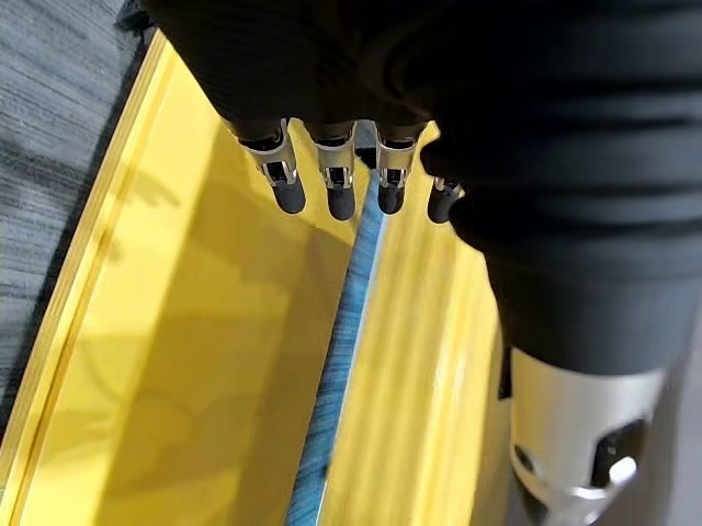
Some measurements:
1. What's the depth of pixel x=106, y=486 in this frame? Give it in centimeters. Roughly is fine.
Roughly 33 cm from the viewpoint.
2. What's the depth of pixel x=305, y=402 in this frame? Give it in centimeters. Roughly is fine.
Roughly 58 cm from the viewpoint.
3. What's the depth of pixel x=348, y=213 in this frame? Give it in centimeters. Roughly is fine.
Roughly 20 cm from the viewpoint.
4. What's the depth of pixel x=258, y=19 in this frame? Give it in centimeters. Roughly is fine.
Roughly 6 cm from the viewpoint.
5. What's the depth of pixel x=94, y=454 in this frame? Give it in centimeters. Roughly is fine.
Roughly 32 cm from the viewpoint.
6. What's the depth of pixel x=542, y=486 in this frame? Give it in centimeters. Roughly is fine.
Roughly 7 cm from the viewpoint.
